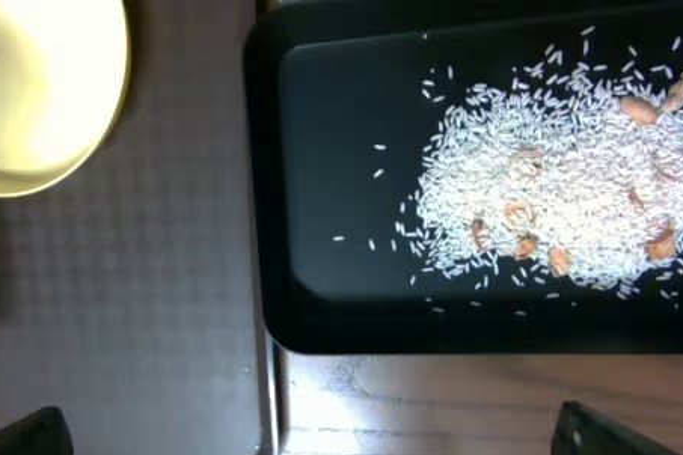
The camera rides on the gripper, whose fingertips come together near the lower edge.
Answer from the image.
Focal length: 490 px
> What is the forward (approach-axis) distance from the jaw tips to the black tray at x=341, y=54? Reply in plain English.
The approach-axis offset between the TCP and the black tray at x=341, y=54 is 23.7 cm.
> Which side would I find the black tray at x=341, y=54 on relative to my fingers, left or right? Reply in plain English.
For alignment with the black tray at x=341, y=54, the direction of travel is right.
